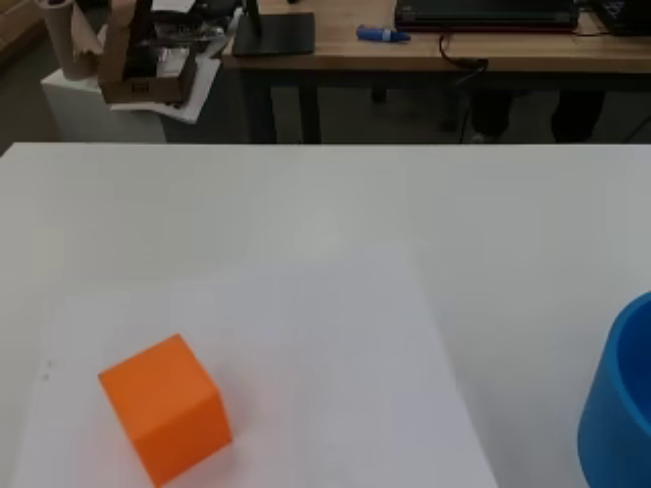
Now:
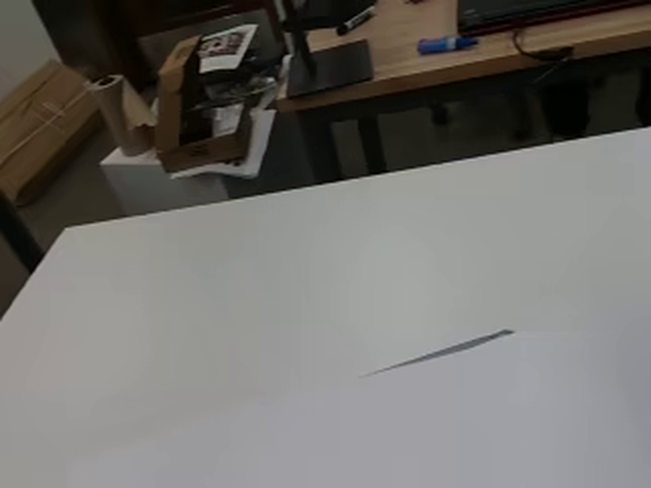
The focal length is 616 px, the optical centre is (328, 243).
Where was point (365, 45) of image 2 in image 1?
[311, 18]
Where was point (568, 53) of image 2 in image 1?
[484, 65]
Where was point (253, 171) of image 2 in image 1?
[191, 117]
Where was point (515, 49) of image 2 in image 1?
[439, 52]
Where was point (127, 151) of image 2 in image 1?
[69, 74]
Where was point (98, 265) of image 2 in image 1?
[39, 179]
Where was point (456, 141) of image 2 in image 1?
[387, 120]
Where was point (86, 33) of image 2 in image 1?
out of view
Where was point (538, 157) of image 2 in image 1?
[422, 153]
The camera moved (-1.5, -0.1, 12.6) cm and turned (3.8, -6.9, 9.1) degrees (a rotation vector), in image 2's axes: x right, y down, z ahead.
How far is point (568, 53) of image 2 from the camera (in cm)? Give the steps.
Same point in image 1: (484, 65)
Lens distortion: small
With the camera's turn undone = (484, 65) rotated by (-3.8, 6.9, -9.1) degrees = (534, 74)
Parallax in x = 534 - 568 = -34 px
Pixels from centre = 534 - 328 = 206 px
Depth = (focal length * move right - pixels from centre * move ahead) / parallax = (616 * (-1.5) - 206 * 12.6) / (-34) = (-924 - 2595.6) / (-34) = -3519.6 / (-34) = 103.5 cm
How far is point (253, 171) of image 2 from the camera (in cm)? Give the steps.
Same point in image 1: (191, 117)
Lens distortion: small
With the camera's turn undone = (191, 117) rotated by (-3.8, 6.9, -9.1) degrees = (254, 178)
Parallax in y = 178 - 171 = 7 px, too small to triangulate
Estimated depth ~ 122.7 cm
